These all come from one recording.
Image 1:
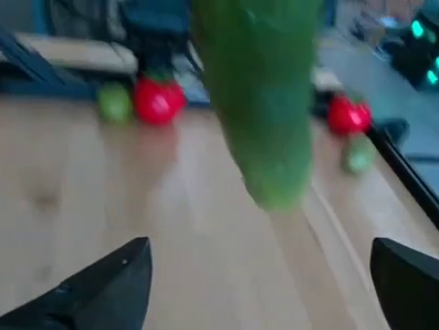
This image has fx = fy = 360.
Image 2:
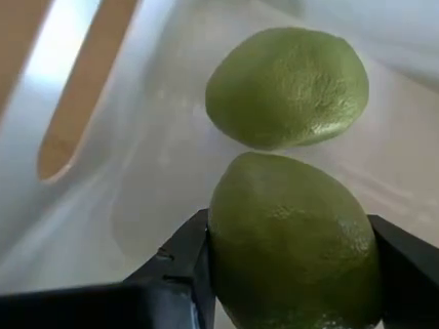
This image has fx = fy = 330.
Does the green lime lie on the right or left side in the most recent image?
right
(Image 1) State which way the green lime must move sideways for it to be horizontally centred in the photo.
right
